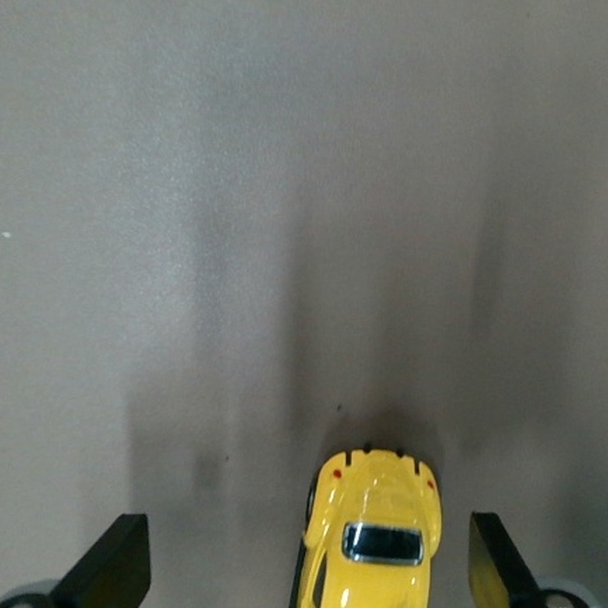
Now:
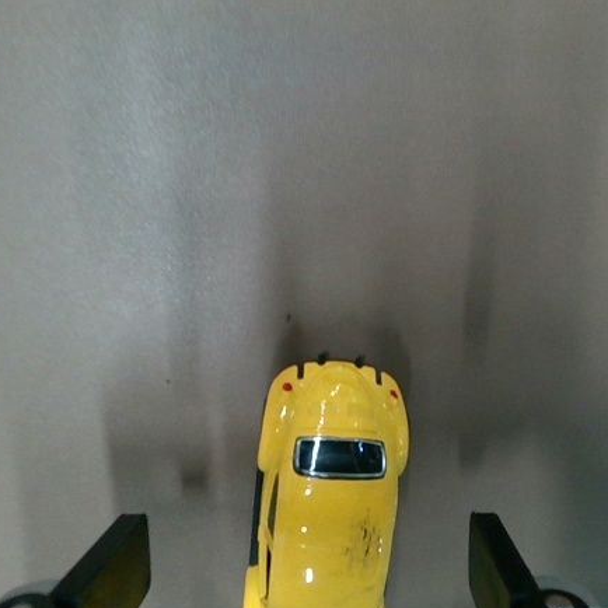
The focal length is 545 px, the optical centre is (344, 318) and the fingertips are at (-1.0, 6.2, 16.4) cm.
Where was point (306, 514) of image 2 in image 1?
[350, 594]
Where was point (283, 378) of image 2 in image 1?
[333, 464]
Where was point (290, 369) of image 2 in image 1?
[339, 455]
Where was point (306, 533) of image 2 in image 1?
out of view
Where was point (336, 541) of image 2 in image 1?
out of view
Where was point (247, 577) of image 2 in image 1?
out of view
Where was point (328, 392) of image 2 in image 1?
[372, 481]
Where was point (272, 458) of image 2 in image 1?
[320, 538]
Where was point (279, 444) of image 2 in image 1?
[327, 526]
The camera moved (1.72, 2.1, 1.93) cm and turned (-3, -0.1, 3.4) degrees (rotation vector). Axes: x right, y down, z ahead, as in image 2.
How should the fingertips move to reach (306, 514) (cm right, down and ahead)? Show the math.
Match in image 1: (350, 594)
Lens distortion: small
Without the rotation = (350, 594) rotated by (3, 0.1, -3.4) degrees = (366, 558)
Shift in x = 366 - 306 = 60 px
Pixels from centre = 366 - 344 = 22 px
Depth = (focal length · move right - pixels from centre · move ahead) / shift = (545 · 1.72 - 22 · 1.93) / 60 = (937.4 - 42.46) / 60 = 894.94 / 60 = 14.9 cm
Right of the camera = (x - centre x) · depth / focal length = (306 - 344) · 14.9 / 545 = -1.0 cm
Down from the camera = (y - centre y) · depth / focal length = (514 - 318) · 14.9 / 545 = 5.4 cm
Offset = (right, down, depth) - fingertips = (-1.0, 5.4, 14.9) - (-1.0, 6.2, 16.4) = (0.0, -0.8, -1.5) cm
Between the fingers? yes
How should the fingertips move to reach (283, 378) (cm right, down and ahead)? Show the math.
Match in image 1: (333, 464)
Lens distortion: small
Without the rotation = (333, 464) rotated by (3, 0.1, -3.4) degrees = (342, 434)
Shift in x = 342 - 283 = 59 px
Pixels from centre = 342 - 344 = -2 px
Depth = (focal length · move right - pixels from centre · move ahead) / shift = (545 · 1.72 - (-2) · 1.93) / 59 = (937.4 - (-3.86)) / 59 = 941.26 / 59 = 16.0 cm
Right of the camera = (x - centre x) · depth / focal length = (283 - 344) · 16.0 / 545 = -1.8 cm
Down from the camera = (y - centre y) · depth / focal length = (378 - 318) · 16.0 / 545 = 1.8 cm
Offset = (right, down, depth) - fingertips = (-1.8, 1.8, 16.0) - (-1.0, 6.2, 16.4) = (-0.8, -4.4, -0.4) cm
Between the fingers? no
